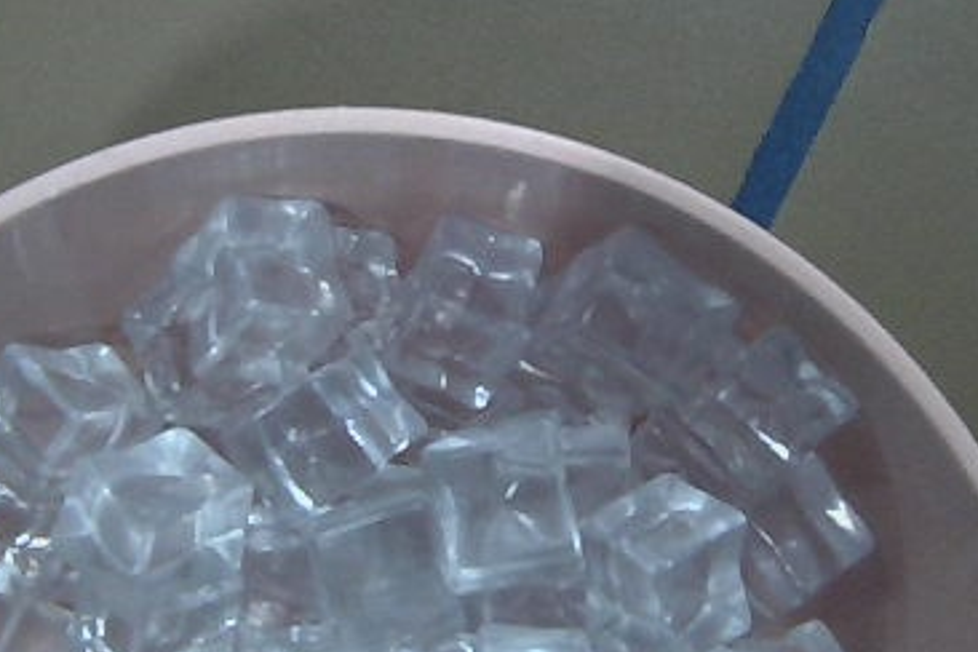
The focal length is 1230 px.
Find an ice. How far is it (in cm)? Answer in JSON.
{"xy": [509, 527], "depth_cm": 20.7}
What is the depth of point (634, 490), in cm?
21.3
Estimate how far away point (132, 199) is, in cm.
18.0
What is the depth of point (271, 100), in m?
0.27
